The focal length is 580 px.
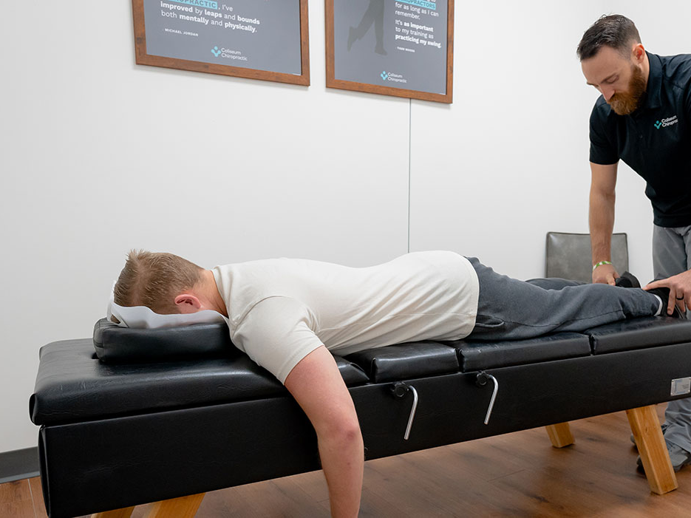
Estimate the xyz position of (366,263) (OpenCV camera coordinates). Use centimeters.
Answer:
(9, 2, 263)

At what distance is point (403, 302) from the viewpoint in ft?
4.91

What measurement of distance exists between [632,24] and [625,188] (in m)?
1.55

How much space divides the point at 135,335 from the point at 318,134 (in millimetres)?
1451

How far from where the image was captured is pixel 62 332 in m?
2.10

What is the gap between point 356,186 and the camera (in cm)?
259

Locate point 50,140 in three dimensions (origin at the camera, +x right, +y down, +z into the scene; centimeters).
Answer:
(-100, -40, 205)

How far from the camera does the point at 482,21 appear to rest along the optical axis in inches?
113

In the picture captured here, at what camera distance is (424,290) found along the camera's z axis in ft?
4.98

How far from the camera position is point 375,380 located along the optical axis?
4.35 ft

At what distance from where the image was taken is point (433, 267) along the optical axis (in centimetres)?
157

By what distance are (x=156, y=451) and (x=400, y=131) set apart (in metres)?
1.93

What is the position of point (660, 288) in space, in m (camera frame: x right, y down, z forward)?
(1.04, 0.10, 1.86)

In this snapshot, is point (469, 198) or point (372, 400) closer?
point (372, 400)

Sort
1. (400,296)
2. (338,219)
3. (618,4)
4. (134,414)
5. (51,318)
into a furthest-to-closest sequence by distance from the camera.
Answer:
(618,4)
(338,219)
(51,318)
(400,296)
(134,414)

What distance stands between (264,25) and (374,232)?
0.97 meters

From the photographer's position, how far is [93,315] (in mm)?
2151

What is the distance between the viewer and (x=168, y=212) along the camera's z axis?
2.23 metres

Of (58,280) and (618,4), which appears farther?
(618,4)

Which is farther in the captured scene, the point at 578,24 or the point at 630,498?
the point at 578,24

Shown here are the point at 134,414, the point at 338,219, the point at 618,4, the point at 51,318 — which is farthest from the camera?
the point at 618,4

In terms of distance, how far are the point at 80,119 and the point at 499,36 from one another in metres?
2.01

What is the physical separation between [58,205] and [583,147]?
2.65m
